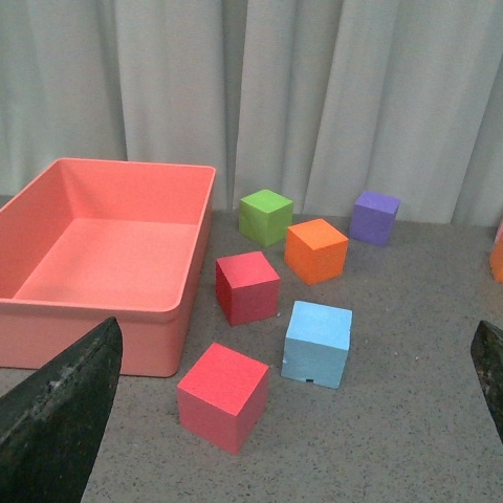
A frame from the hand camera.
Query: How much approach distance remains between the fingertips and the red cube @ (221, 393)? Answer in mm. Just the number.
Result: 167
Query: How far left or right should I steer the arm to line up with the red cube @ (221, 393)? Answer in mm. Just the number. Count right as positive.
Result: -38
